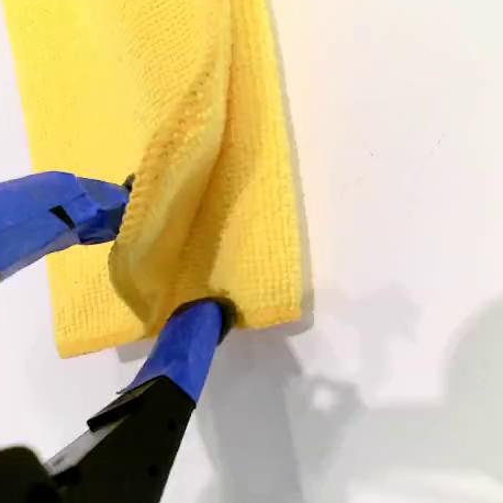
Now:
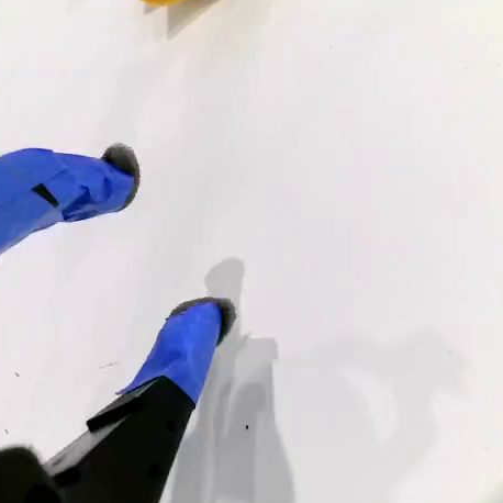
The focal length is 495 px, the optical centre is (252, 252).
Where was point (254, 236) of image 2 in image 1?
[363, 381]
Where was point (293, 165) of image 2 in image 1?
[379, 290]
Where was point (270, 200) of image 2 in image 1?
[366, 336]
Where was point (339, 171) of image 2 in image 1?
[449, 291]
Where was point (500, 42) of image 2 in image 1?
out of view
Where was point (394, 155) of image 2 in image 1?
out of view
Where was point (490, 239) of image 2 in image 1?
out of view
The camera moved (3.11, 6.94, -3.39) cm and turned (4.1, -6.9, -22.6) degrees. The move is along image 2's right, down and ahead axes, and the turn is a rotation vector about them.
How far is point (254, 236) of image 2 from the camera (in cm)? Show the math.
Match in image 1: (363, 381)
Lens distortion: small
Corrected for the turn = (363, 381) rotated by (-4.1, 6.9, 22.6) degrees = (360, 470)
Disparity in y = 470 - 236 = 234 px
Pixels from centre = 470 - 252 = 218 px
Depth = (focal length × move down - pixels from centre × move ahead) / disparity = (495 × 6.94 - 218 × (-3.39)) / 234 = (3435.3 - (-739.02)) / 234 = 4174.32 / 234 = 17.8 cm
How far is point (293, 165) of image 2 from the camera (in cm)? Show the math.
Match in image 1: (379, 290)
Lens distortion: small
Corrected for the turn = (379, 290) rotated by (-4.1, 6.9, 22.6) degrees = (412, 387)
Disparity in y = 387 - 165 = 222 px
Pixels from centre = 387 - 252 = 135 px
Depth = (focal length × move down - pixels from centre × move ahead) / disparity = (495 × 6.94 - 135 × (-3.39)) / 222 = (3435.3 - (-457.65)) / 222 = 3892.95 / 222 = 17.5 cm
